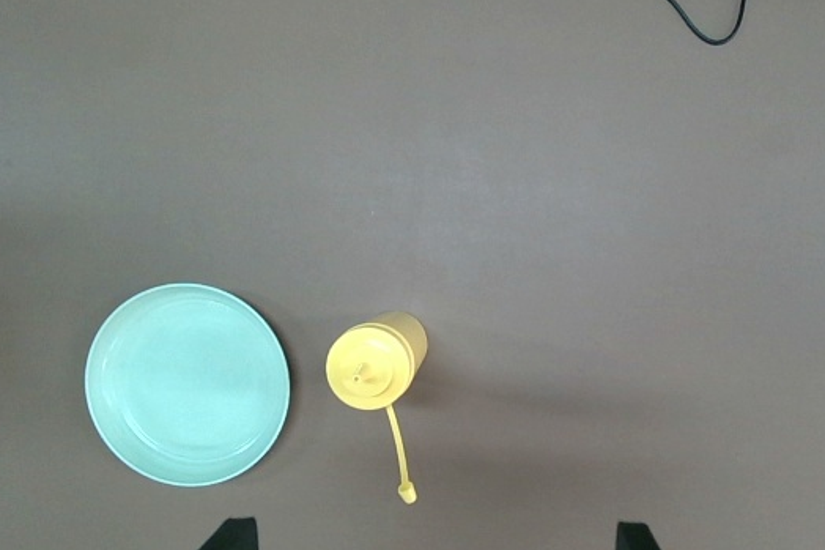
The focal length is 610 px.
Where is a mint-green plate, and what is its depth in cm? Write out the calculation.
Location: (186, 366)
Edge pixels: (85, 385), (288, 385)
Size in the image = 288 - 85 = 203 px
Actual size: about 19.7 cm
Depth = focal length * actual size / size in the image = 610 * 19.7 / 203 = 59.2 cm
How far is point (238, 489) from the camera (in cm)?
61.8
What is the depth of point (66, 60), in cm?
58.9
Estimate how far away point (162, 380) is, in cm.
60.2
